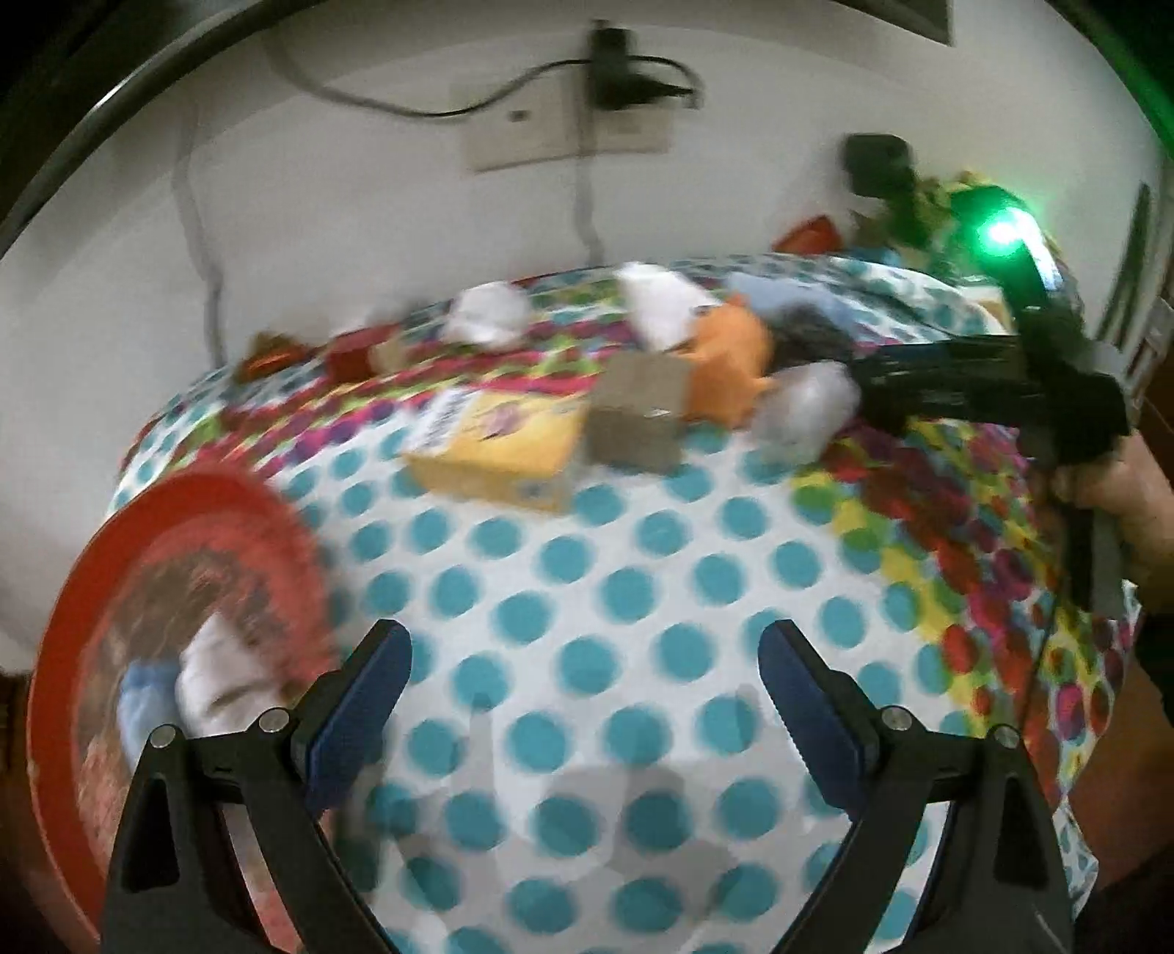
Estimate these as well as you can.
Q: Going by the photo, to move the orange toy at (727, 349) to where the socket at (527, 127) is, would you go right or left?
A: left
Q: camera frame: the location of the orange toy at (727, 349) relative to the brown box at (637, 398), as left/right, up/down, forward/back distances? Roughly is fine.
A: 5 centimeters right, 3 centimeters up and 2 centimeters forward
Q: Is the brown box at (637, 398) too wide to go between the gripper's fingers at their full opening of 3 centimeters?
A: yes
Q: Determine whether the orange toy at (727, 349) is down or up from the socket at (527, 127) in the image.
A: down
